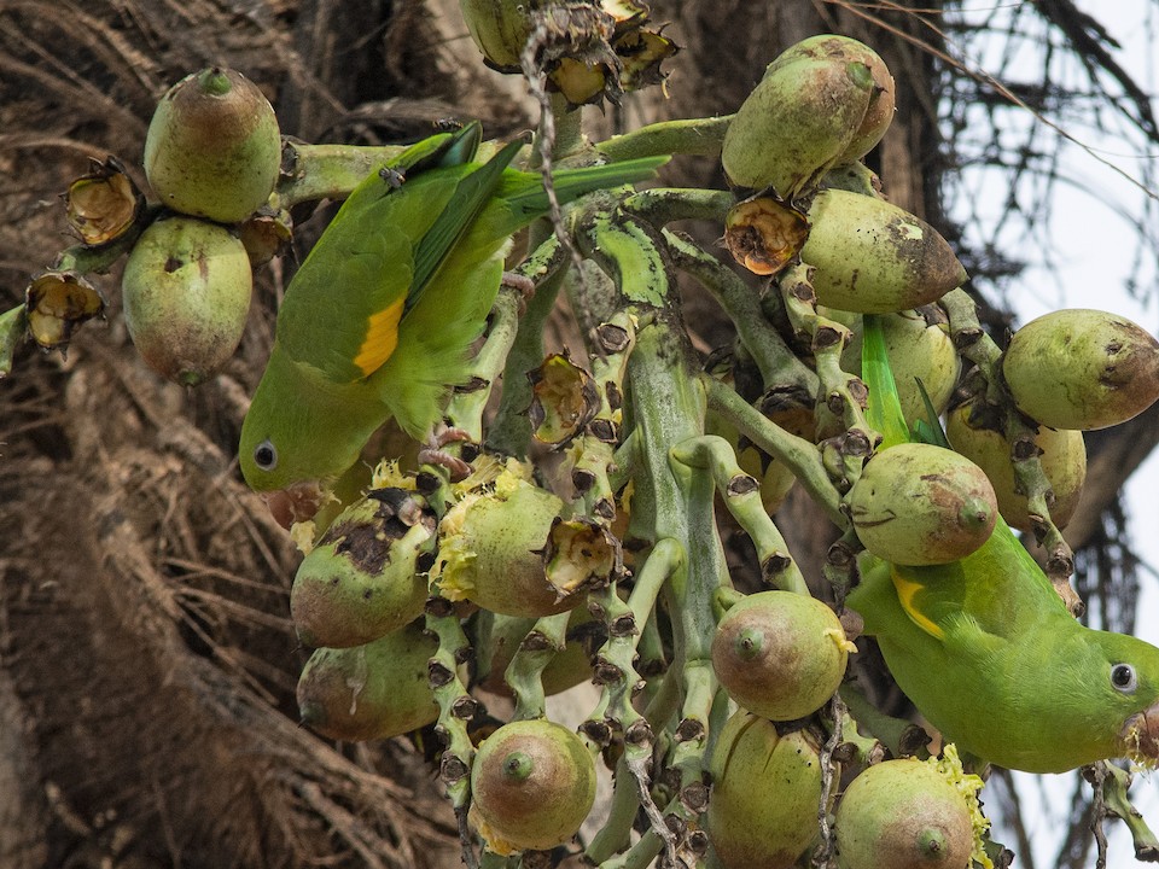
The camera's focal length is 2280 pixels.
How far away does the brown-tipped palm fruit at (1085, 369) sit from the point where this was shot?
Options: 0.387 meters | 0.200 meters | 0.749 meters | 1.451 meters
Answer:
0.749 meters
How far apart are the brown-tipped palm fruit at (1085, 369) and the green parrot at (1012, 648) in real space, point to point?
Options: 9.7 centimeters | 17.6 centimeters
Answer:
9.7 centimeters
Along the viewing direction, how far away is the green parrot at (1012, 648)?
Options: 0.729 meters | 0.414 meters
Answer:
0.729 meters
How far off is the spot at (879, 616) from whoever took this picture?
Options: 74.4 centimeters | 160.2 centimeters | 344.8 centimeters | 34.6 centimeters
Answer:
74.4 centimeters
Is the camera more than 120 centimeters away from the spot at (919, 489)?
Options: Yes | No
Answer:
No
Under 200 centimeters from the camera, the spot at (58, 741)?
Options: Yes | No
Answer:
Yes
